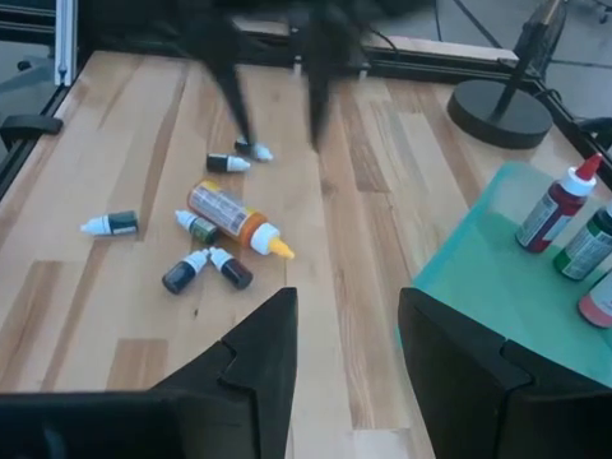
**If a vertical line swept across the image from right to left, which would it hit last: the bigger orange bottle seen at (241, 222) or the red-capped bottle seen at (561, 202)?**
the bigger orange bottle

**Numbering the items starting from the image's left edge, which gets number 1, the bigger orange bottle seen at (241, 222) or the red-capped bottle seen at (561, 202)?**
the bigger orange bottle

